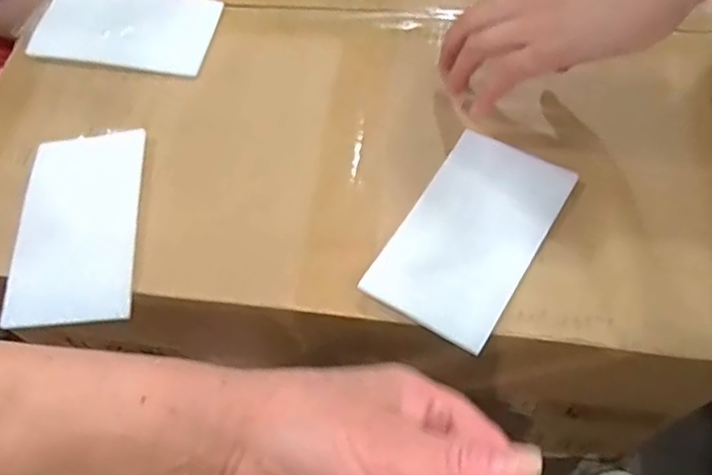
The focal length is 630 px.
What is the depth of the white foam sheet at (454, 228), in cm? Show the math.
Opposite edges: (516, 149), (417, 324)
Physical size ~ 12.5 cm
Apparent size = sqrt((516 - 417)**2 + (324 - 149)**2) = 201 px
Depth = focal length * physical size / apparent size = 630 * 12.5 / 201 = 39.2 cm
